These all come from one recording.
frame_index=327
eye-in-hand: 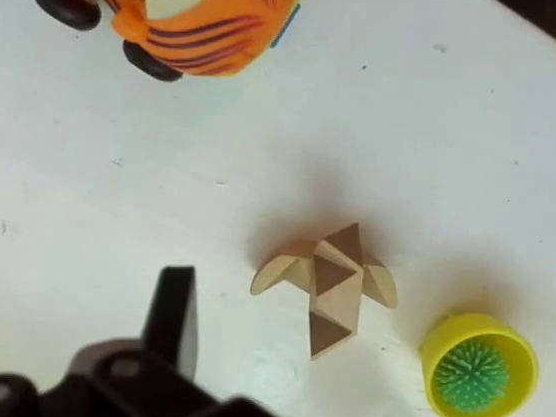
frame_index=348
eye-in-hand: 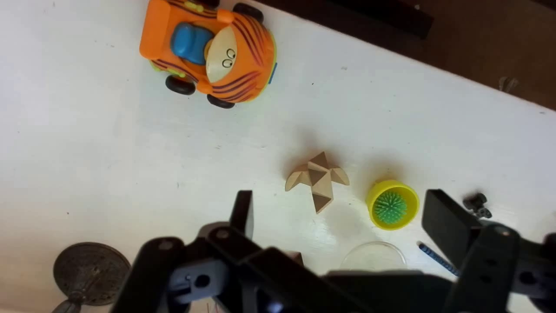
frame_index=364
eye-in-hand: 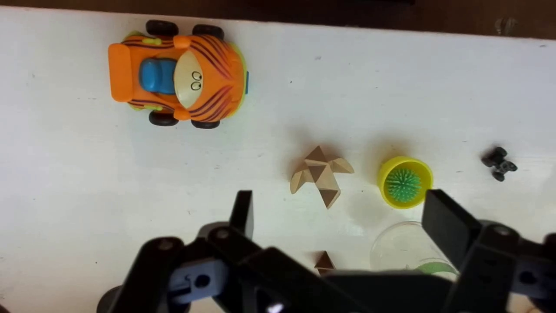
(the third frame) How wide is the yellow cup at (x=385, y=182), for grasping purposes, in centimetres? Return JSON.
{"answer_cm": 5.6}
